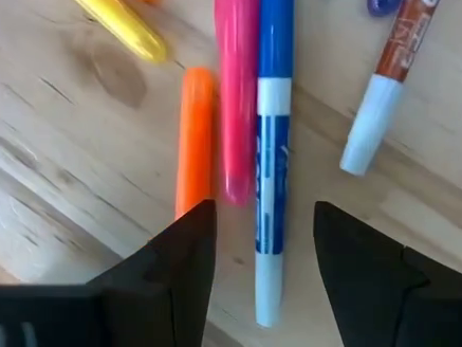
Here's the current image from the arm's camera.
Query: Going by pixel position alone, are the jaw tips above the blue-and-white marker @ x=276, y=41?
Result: no
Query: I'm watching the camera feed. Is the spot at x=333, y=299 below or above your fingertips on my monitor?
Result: below
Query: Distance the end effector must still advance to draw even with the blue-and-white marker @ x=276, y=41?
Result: 18 mm
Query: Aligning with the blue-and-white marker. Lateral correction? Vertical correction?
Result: 1 mm right; 53 mm up
